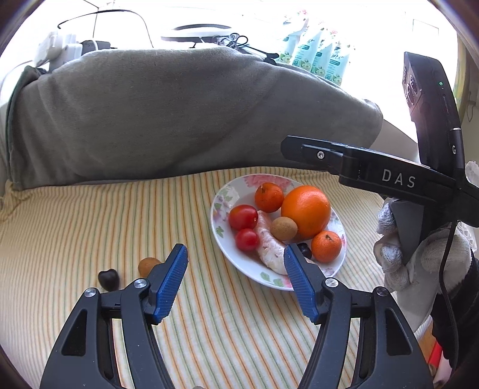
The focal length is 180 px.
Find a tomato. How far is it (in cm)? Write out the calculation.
Position in the image: (243, 216)
Edge pixels: (228, 219), (257, 215)
Span in the image = sqrt((257 - 228)**2 + (219 - 215)**2) = 29 px
Actual span ~ 3.3 cm
Depth = focal length * actual span / span in the image = 180 * 3.3 / 29 = 20.5 cm
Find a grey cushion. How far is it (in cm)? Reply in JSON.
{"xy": [112, 114], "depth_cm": 17.1}
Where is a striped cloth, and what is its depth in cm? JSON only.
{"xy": [230, 331], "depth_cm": 13.8}
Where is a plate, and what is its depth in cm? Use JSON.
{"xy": [238, 191], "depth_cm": 24.9}
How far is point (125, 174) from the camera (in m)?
0.242
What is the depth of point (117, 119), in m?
0.179
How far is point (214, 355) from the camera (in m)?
0.117
